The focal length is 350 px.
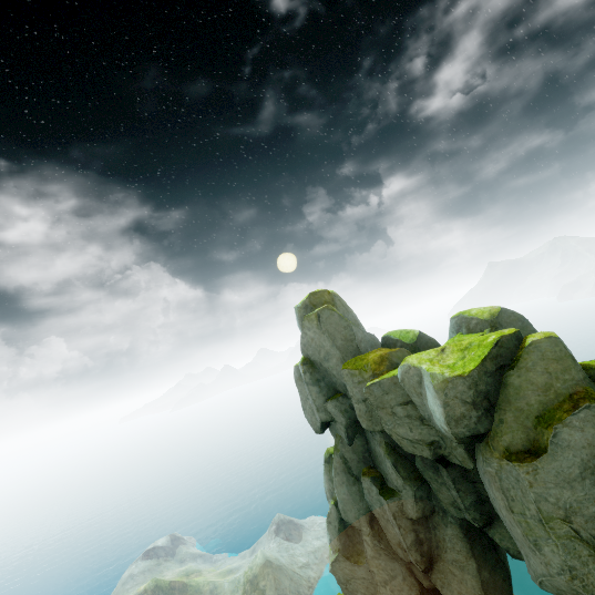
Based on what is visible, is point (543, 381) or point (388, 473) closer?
point (543, 381)

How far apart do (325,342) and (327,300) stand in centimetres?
237

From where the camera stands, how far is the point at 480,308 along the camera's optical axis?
1300 cm

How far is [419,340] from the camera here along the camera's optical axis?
1501 centimetres

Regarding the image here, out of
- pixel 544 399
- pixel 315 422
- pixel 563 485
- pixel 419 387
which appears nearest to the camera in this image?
pixel 563 485

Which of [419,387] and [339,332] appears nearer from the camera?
[419,387]

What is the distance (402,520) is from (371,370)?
219 inches

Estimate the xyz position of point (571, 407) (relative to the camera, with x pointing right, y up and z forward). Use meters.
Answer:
(6.08, -2.45, 8.18)

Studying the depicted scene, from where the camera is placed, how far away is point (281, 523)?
56.7 meters

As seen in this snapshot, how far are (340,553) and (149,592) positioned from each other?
145ft

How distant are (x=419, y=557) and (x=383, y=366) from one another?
7.01m

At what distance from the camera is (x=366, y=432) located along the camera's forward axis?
598 inches

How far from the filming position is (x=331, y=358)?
1558 cm

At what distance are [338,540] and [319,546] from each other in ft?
146

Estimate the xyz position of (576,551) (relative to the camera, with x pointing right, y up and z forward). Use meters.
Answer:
(5.53, -5.04, 7.40)

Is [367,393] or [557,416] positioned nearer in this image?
[557,416]

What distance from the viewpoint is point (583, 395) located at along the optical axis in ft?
27.2

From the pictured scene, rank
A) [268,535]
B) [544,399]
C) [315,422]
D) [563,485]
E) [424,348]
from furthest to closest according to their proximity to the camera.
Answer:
[268,535] → [315,422] → [424,348] → [544,399] → [563,485]

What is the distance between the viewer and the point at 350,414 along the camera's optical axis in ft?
49.8

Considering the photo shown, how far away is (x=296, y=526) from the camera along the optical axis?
56828 millimetres

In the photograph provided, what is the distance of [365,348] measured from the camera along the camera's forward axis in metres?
15.8

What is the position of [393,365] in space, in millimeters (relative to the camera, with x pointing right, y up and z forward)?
(3482, -2476, 13054)

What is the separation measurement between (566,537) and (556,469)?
1.24m
